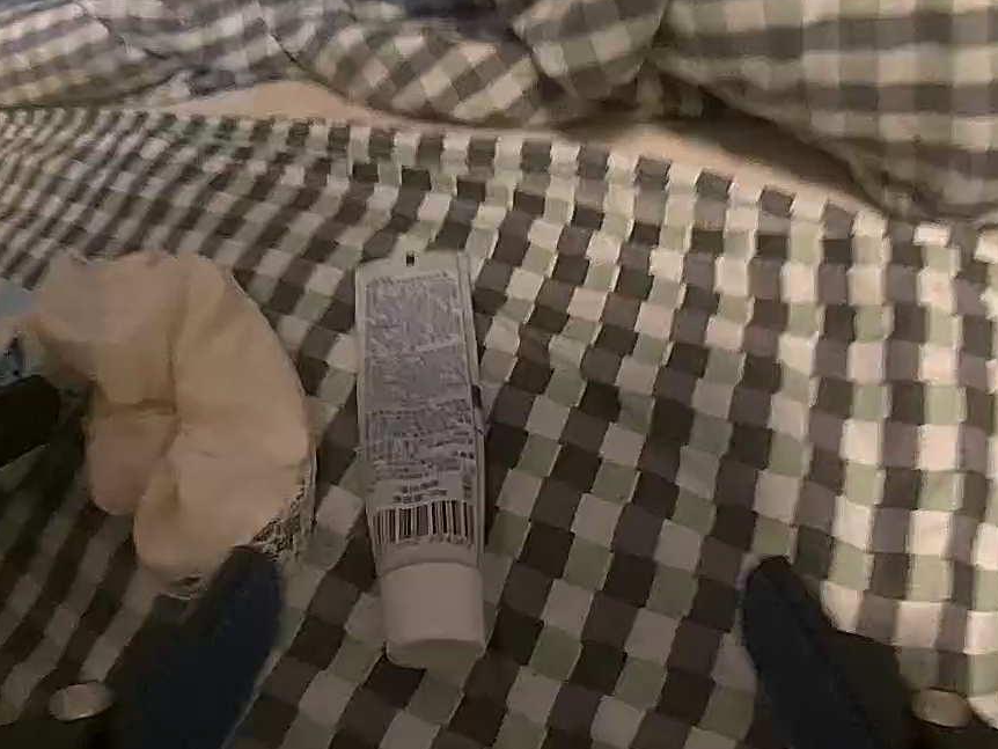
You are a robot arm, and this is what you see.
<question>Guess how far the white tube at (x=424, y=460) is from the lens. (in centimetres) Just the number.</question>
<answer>15.5</answer>
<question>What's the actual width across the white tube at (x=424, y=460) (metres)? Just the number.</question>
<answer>0.028</answer>
